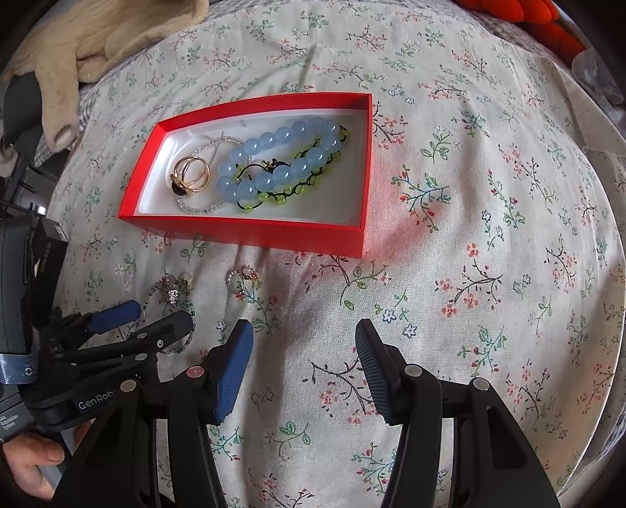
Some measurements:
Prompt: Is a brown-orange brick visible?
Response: No

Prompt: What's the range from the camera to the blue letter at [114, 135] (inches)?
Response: No blue letter in view

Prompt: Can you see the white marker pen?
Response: No

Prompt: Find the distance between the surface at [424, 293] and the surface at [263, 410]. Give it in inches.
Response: 5.3 inches

